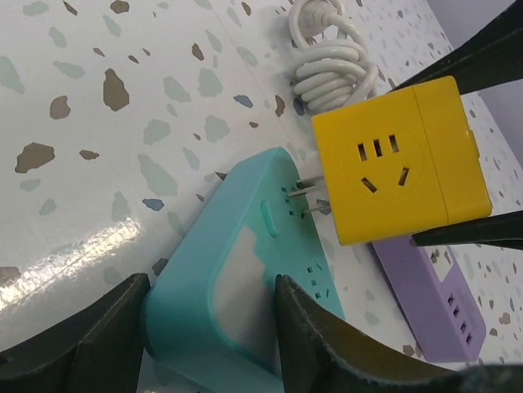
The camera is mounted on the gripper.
Q1. If objects are stored in an array ordered by image column, with index 0 at the left, which gets the last index: the teal power strip or the yellow cube plug?
A1. the yellow cube plug

Q2. After mirroring the image left-to-right, would the yellow cube plug sit to the left or right of the teal power strip?
A2. left

Q3. If y coordinates were measured upward from the bottom edge of the photo, which of the teal power strip or the yellow cube plug would have the smaller y?
A3. the teal power strip

